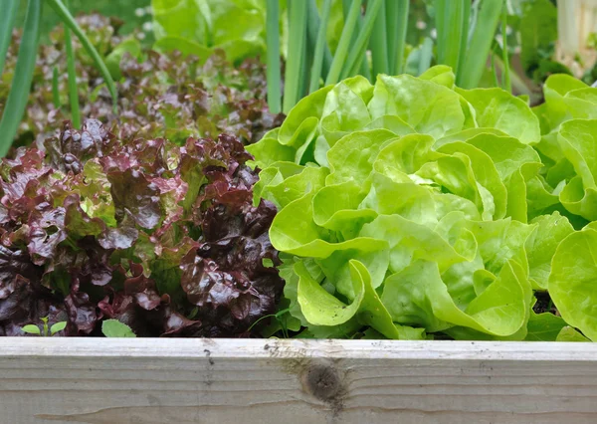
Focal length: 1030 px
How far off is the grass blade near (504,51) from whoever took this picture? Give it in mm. Around 1361 millimetres.
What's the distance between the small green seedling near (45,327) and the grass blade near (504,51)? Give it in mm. Around 714 millimetres.
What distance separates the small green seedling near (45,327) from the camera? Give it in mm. Around 989 millimetres.
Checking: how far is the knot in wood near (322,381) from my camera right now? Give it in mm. Around 932 millimetres.
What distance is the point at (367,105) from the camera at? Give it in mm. Around 1197 millimetres.
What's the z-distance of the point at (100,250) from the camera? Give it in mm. Around 1014 millimetres.
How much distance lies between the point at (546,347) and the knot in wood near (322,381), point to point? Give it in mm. Around 206 millimetres.
